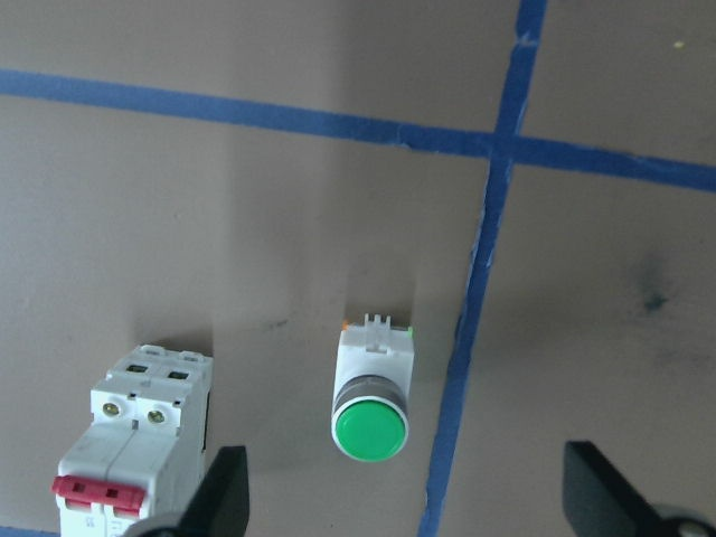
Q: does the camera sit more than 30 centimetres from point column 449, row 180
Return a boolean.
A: False
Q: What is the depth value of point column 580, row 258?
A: 22.1 centimetres
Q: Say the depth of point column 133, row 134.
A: 21.1 centimetres
